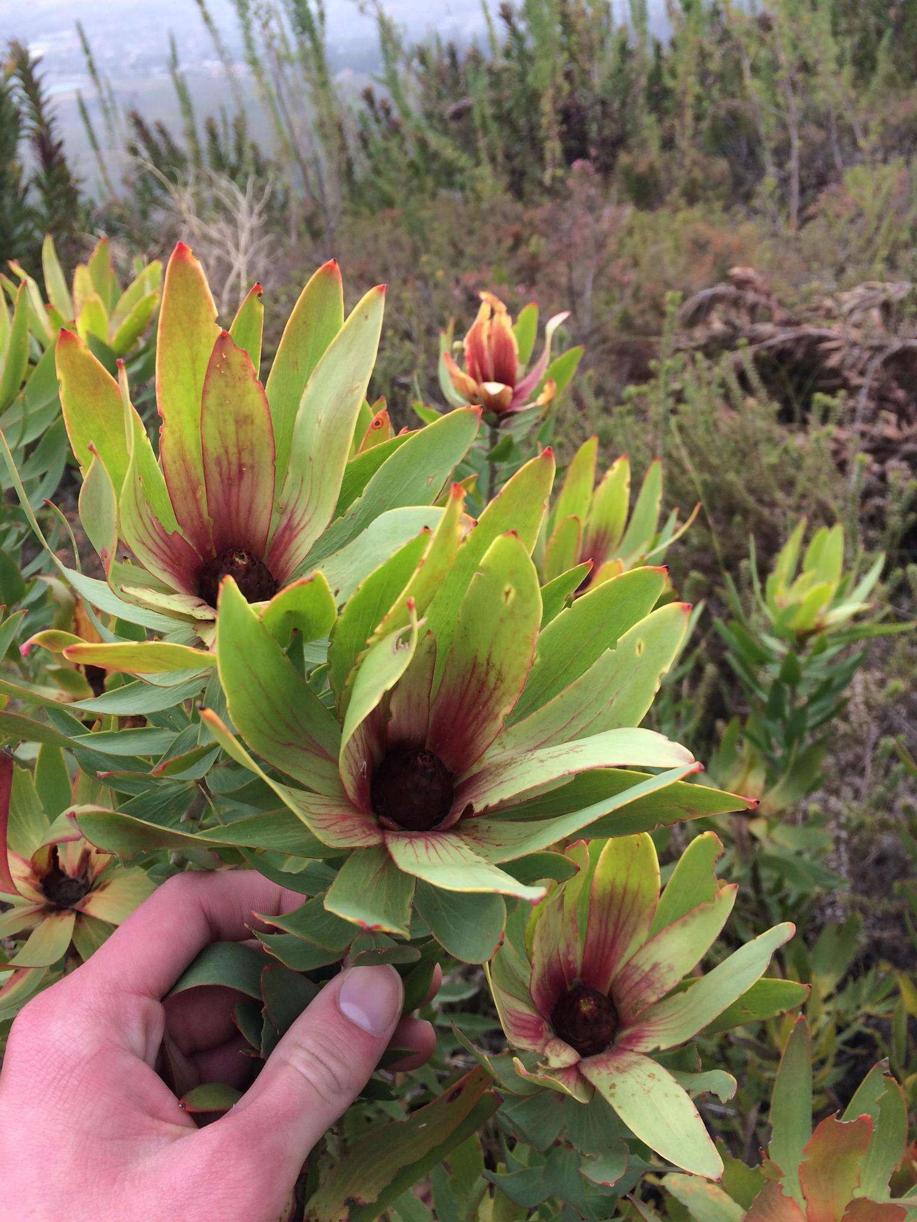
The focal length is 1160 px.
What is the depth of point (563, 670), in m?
0.29
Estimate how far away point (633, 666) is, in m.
0.27
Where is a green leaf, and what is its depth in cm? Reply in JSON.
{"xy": [184, 389], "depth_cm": 29.0}
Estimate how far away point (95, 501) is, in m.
0.27
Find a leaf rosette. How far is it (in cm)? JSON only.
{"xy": [627, 986], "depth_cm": 36.2}
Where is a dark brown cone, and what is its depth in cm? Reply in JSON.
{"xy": [412, 790], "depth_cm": 28.6}
